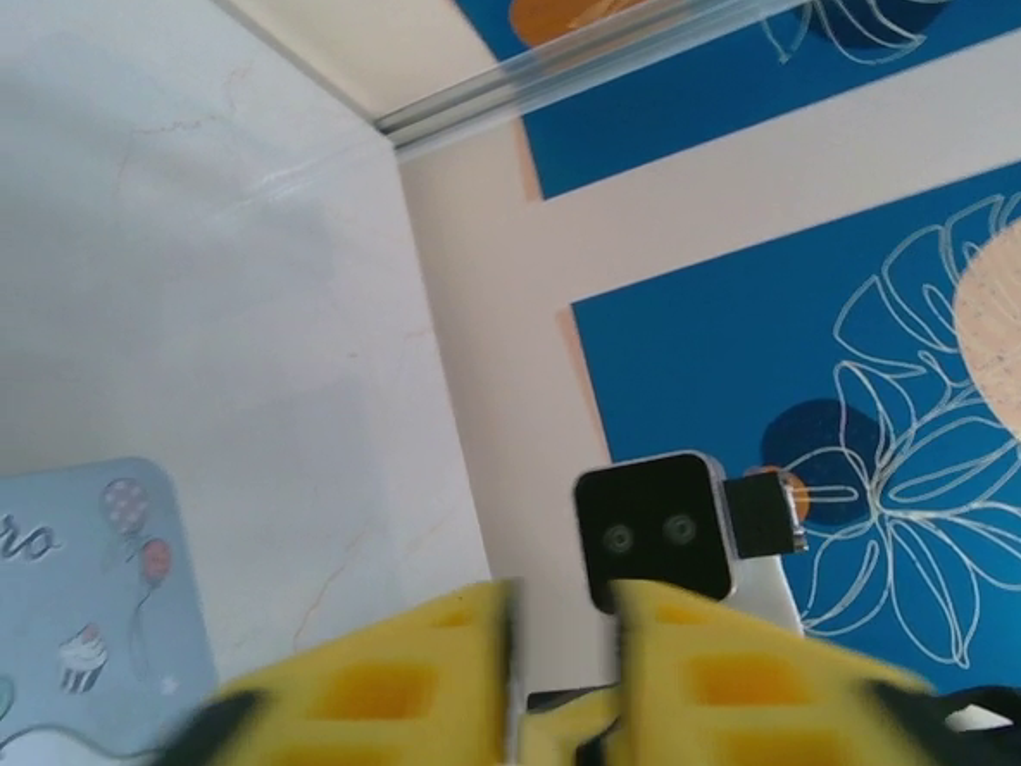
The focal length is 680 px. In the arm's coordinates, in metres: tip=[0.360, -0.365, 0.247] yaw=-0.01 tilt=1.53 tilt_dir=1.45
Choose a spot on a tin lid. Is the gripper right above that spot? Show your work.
Tin lid: at (87, 639)
Where the gripper would land: left of the image
Offset right in the image ≈ 0.027 m
Offset up in the image ≈ 0.052 m
Image right, in the arm's axes = (cos(yaw), sin(yaw)) = (cos(-0.01), sin(-0.01)) = (1.000, -0.010)
Image up, in the arm's axes = (-sin(yaw), cos(yaw)) = (0.010, 1.000)
Move = offset right · image right + offset up · image up = 0.027 · (1.000, -0.010) + 0.052 · (0.010, 1.000) = (0.028, 0.052) m
Target = tip + move = (0.360, -0.365) + (0.028, 0.052) = (0.388, -0.313) m
Distance to move = √(0.028² + 0.052²) = 0.059 m
Lined up (within 0.02 m)? 0.059 ≥ 0.02, so no
